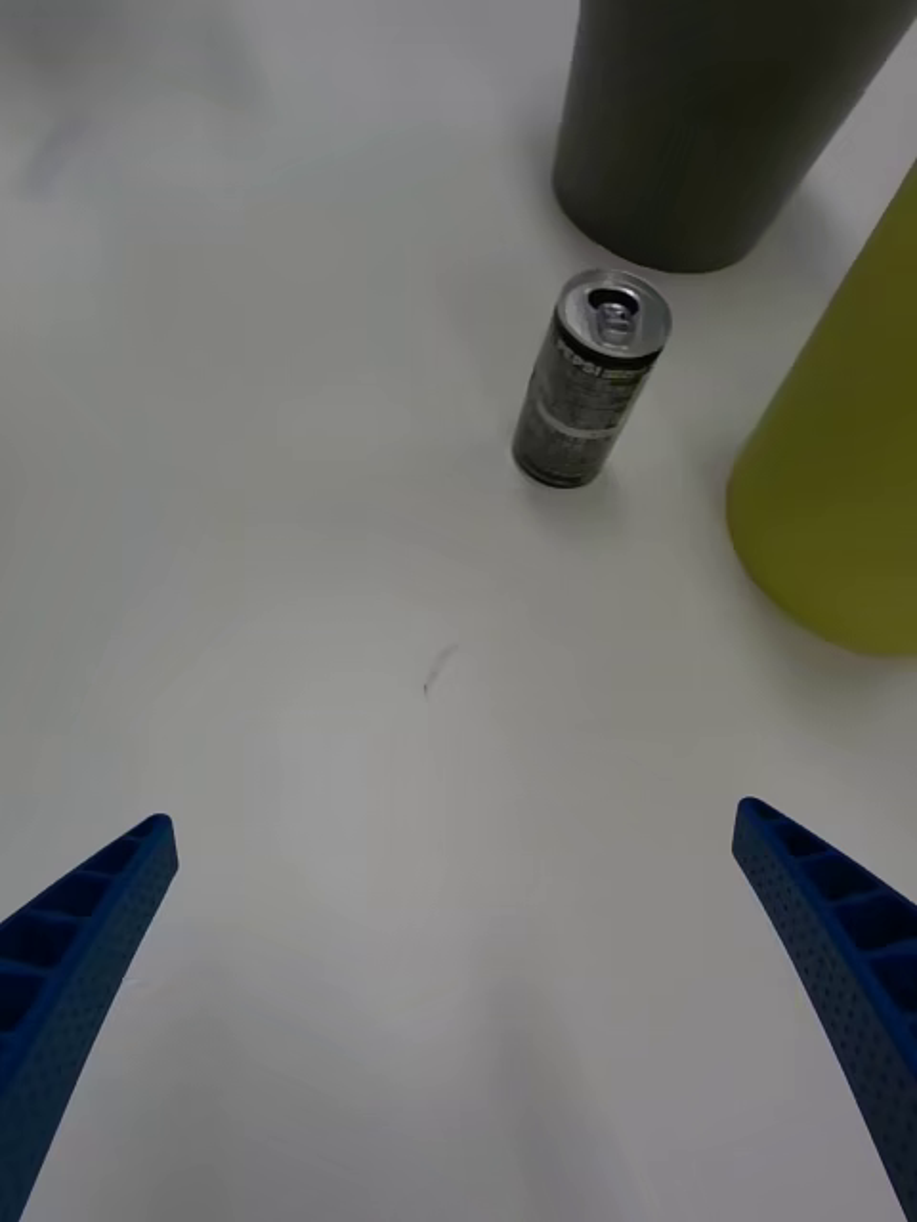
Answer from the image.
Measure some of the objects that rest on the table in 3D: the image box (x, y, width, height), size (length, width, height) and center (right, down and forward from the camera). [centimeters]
silver soda can: [512, 271, 159, 218], [5.0, 4.9, 10.2], [5.8, -10.9, 37.3] cm

